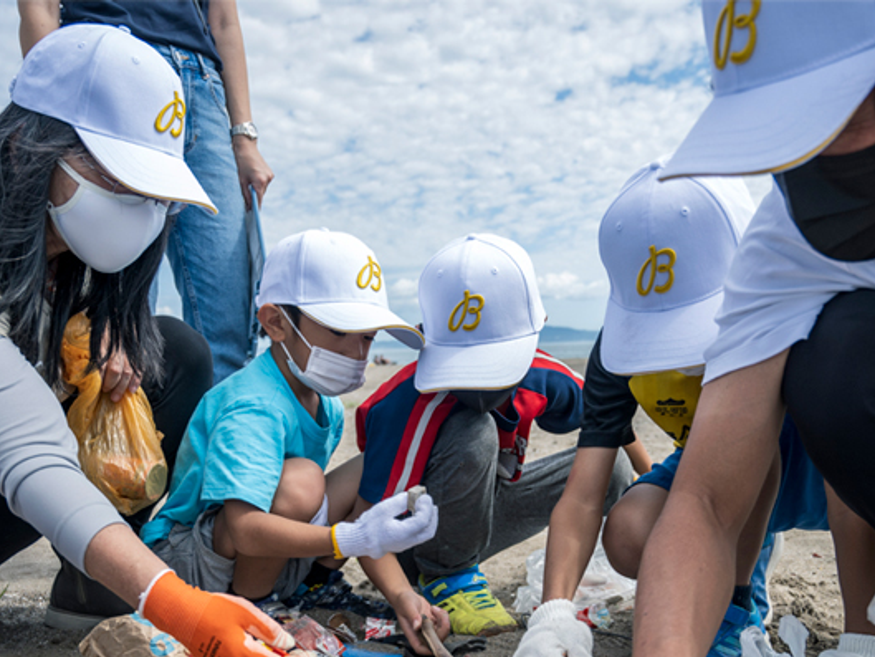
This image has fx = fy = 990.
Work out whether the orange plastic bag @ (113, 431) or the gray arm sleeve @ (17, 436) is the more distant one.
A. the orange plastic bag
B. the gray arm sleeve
A.
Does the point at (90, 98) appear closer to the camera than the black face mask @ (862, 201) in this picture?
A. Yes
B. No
B.
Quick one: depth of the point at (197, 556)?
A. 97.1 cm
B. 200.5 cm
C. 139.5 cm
C.
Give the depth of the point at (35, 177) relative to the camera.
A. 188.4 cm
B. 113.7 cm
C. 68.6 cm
B.
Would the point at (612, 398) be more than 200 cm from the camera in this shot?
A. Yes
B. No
B.
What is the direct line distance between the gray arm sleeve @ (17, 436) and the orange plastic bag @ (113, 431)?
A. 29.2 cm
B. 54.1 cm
A.
